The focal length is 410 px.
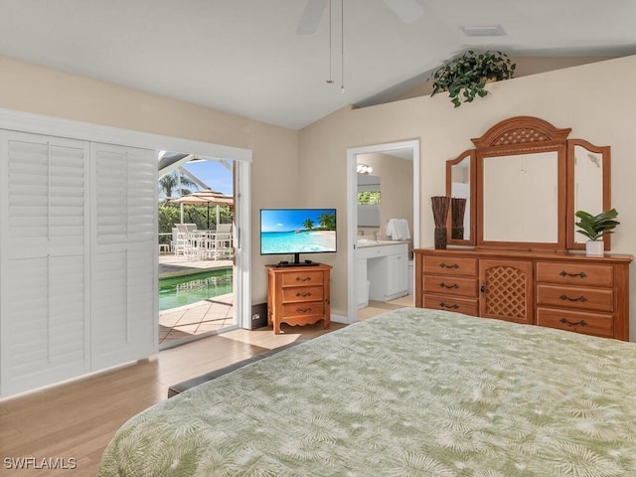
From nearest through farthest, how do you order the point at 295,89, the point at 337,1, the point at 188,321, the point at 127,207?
the point at 337,1, the point at 127,207, the point at 295,89, the point at 188,321

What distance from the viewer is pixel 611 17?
2900 millimetres

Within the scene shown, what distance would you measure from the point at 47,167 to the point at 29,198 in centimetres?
27

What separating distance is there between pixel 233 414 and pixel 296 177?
4.52 m

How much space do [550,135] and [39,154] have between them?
4.12 metres

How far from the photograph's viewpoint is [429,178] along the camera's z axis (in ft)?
14.2

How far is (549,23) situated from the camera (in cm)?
312

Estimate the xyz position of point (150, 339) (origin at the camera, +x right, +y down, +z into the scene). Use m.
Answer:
(-1.56, 0.94, 3.84)

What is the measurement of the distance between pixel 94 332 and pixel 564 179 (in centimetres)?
415

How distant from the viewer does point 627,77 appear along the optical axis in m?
3.27

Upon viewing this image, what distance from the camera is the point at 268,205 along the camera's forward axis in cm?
505

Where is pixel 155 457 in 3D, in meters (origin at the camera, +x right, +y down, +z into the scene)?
(-0.41, 0.56, 1.05)

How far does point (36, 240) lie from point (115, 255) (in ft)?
2.03

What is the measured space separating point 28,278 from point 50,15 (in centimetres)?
181

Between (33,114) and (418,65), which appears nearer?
(33,114)

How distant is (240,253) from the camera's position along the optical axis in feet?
15.9

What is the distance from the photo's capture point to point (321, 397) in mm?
1253

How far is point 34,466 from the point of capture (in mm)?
2166

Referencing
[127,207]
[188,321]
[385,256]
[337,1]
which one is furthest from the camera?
[385,256]

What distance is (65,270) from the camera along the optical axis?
3.23 metres

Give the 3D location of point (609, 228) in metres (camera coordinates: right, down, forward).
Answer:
(2.22, -0.08, 3.14)

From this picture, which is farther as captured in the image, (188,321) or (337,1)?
(188,321)
